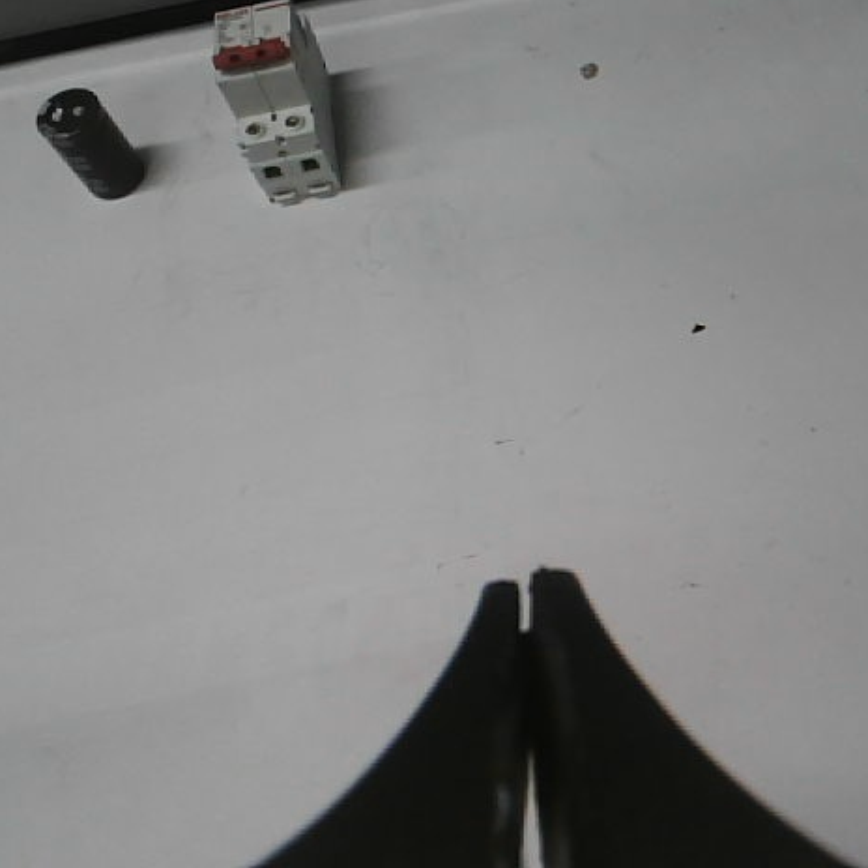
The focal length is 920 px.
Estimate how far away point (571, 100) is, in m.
0.459
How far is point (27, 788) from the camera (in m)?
0.335
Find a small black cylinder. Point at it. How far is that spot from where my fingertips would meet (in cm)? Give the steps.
Where the fingertips would meet: at (547, 650), depth ≈ 11.7 cm
Small black cylinder: at (73, 120), depth ≈ 42.4 cm
Forward = object depth − fingertip depth = 42.4 − 11.7 = 30.7 cm
Right of the fingertips ≈ -20.8 cm
Down from the fingertips ≈ -15.8 cm
Total distance = √(forward² + right² + down²) = √(30.7² + (-20.8)² + (-15.8)²) = 40.3 cm
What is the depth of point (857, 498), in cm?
35.0
